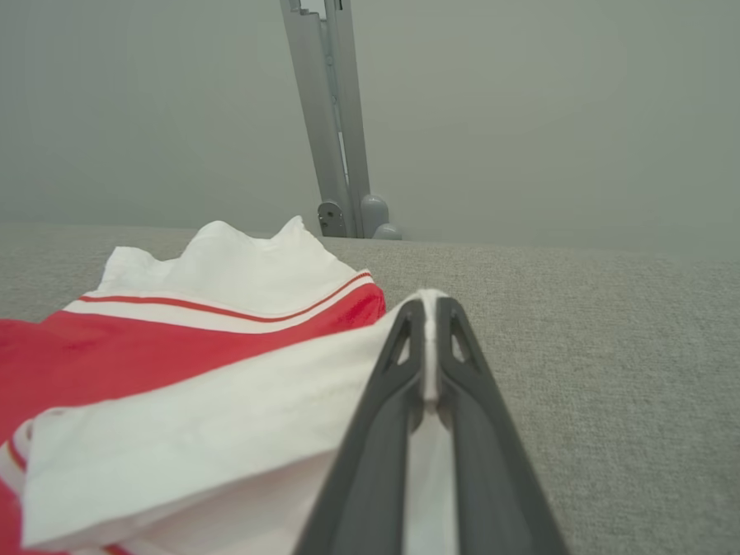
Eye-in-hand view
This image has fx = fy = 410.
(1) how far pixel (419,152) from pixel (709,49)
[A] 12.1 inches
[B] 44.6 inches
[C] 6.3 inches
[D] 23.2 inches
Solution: [A]
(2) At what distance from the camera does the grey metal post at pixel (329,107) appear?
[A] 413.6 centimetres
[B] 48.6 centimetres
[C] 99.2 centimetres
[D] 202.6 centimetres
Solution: [B]
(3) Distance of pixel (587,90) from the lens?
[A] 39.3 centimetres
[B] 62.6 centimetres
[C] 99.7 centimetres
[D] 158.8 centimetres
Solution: [A]
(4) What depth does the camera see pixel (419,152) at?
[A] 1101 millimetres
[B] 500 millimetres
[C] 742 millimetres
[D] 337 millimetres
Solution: [B]
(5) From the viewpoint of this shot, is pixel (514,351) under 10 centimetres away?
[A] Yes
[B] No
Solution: [B]
